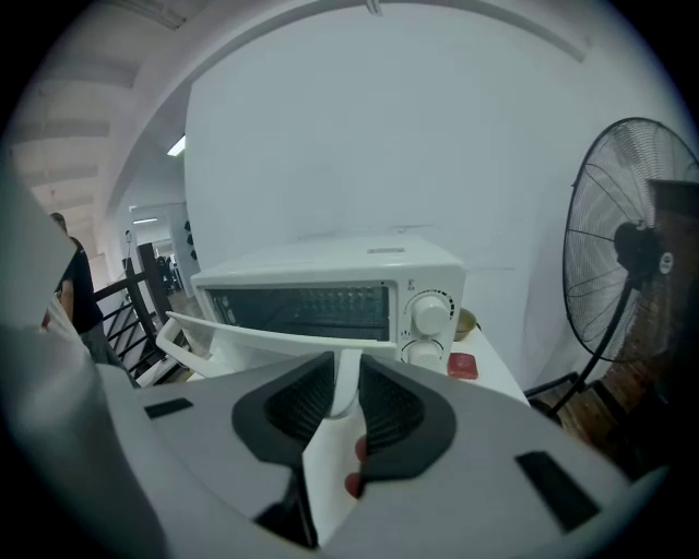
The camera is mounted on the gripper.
> Which has the larger depth value, point [355, 158] or point [230, 179]?
Point [230, 179].
> Which is further off, point [428, 296] or point [463, 180]?
I think point [463, 180].
> Say the depth of point [303, 282]. A rough figure will do.
It's roughly 184 millimeters from the lens.
> Given point [400, 228] and point [346, 262], return the one farther from the camera.
The more distant is point [400, 228].
> how far apart point [346, 262] and point [463, 180]
A rough figure will do.
Around 490 millimeters.
